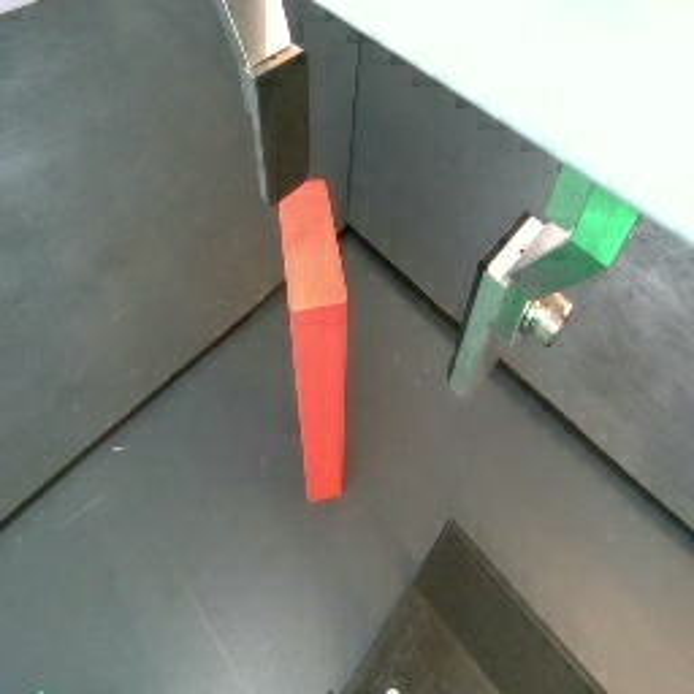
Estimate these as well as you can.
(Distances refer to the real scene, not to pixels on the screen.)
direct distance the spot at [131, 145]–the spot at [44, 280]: 9.3 centimetres
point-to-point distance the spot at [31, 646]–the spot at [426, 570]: 23.8 centimetres
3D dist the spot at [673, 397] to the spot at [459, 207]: 18.1 centimetres
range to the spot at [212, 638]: 25.2 centimetres
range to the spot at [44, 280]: 28.3 centimetres
